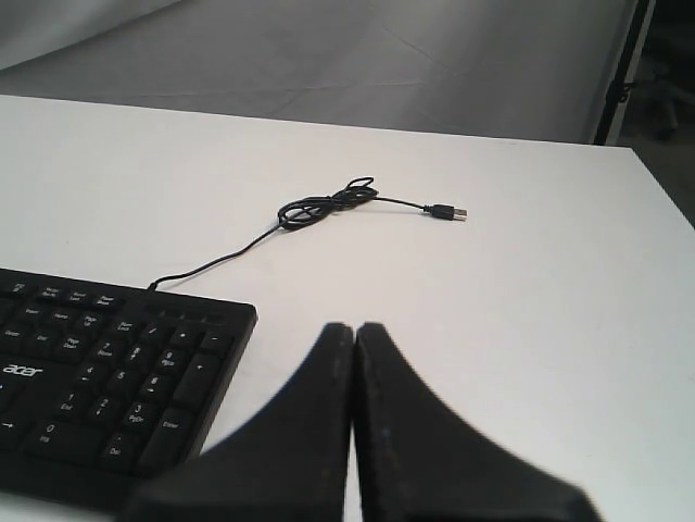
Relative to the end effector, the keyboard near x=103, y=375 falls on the left.
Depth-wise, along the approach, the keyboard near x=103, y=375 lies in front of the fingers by 139 millimetres.
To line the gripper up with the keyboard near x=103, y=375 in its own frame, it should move 126 millimetres left and 91 millimetres down.
